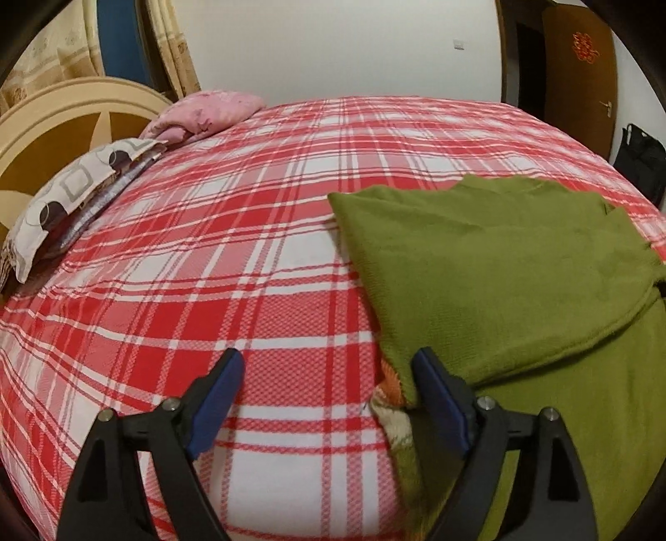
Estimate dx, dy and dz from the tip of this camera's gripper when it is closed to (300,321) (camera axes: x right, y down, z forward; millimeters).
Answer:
(-15, -12, 20)

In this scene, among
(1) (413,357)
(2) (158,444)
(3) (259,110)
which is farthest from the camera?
(3) (259,110)

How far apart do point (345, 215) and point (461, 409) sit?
0.157m

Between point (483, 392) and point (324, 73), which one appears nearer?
point (483, 392)

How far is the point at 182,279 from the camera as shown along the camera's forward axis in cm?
19.5

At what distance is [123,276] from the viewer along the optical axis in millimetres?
212

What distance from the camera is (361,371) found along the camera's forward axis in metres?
0.124

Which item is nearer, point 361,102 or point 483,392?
point 483,392

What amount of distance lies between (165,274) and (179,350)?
0.310ft

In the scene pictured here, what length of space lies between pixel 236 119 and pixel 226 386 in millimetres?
992

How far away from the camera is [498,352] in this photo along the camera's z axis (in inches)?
3.99

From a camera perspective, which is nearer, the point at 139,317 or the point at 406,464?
the point at 406,464

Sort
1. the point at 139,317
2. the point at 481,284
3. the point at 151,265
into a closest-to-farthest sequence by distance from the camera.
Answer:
the point at 481,284 < the point at 139,317 < the point at 151,265

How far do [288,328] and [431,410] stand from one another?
93 millimetres

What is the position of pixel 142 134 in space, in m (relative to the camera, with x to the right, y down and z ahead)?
(-0.748, -0.609, 0.707)

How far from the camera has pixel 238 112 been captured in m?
0.797

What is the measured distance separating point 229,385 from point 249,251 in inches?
5.25

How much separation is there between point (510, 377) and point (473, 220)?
142 mm

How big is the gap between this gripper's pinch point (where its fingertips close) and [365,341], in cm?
2.3

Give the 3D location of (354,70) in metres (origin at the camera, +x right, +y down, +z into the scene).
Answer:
(0.211, -1.517, 1.342)

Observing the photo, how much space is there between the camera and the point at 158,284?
7.68 inches

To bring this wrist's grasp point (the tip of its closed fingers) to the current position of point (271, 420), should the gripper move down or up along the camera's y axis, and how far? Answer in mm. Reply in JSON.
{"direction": "down", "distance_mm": 33}

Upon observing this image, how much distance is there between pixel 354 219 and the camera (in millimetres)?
183

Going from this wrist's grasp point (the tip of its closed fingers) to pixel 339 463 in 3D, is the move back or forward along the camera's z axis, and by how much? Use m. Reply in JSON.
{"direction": "back", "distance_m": 0.038}

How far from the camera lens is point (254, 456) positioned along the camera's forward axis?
0.320 ft

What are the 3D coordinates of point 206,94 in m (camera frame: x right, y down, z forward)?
(-0.564, -0.897, 0.863)

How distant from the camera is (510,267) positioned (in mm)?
139
